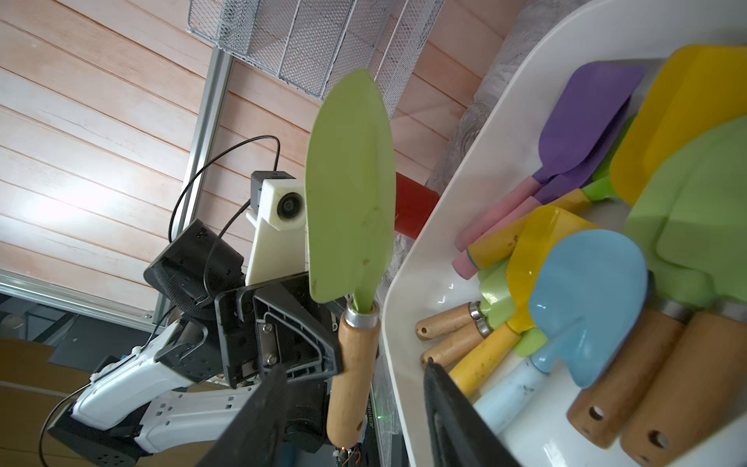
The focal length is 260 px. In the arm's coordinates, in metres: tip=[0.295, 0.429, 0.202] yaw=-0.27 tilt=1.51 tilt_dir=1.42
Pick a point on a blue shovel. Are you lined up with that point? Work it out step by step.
Blue shovel: pixel (587, 299)
Going straight down, the gripper lands at: (630, 460)
Error right in the image ≈ 0.038 m, after correcting for the viewing angle (in raw pixels, the point is left of the landing spot)
Error up in the image ≈ 0.062 m
Image right, in the arm's axes = (cos(yaw), sin(yaw)) = (cos(-0.27), sin(-0.27)) = (0.964, -0.267)
Image up, in the arm's axes = (-sin(yaw), cos(yaw)) = (0.267, 0.964)
Move = error right * image right + error up * image up = 0.038 * (0.964, -0.267) + 0.062 * (0.267, 0.964) = (0.053, 0.050) m
New position = tip + move = (0.295, 0.429) + (0.053, 0.050) = (0.348, 0.479) m
Length of the move = sqrt(0.053^2 + 0.050^2) = 0.073 m
Lined up (within 0.02 m)? 0.073 >= 0.02, so no
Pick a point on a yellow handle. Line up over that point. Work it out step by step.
Yellow handle: pixel (476, 367)
Going straight down, the gripper lands at: (630, 460)
Error right in the image ≈ -0.071 m
Error up in the image ≈ 0.081 m
Image right, in the arm's axes = (cos(yaw), sin(yaw)) = (cos(-0.27), sin(-0.27)) = (0.964, -0.267)
Image up, in the arm's axes = (-sin(yaw), cos(yaw)) = (0.267, 0.964)
Move = error right * image right + error up * image up = -0.071 * (0.964, -0.267) + 0.081 * (0.267, 0.964) = (-0.047, 0.097) m
New position = tip + move = (0.295, 0.429) + (-0.047, 0.097) = (0.248, 0.526) m
Length of the move = sqrt((-0.047)^2 + 0.097^2) = 0.108 m
Lined up already (within 0.02 m)? 0.108 >= 0.02, so no
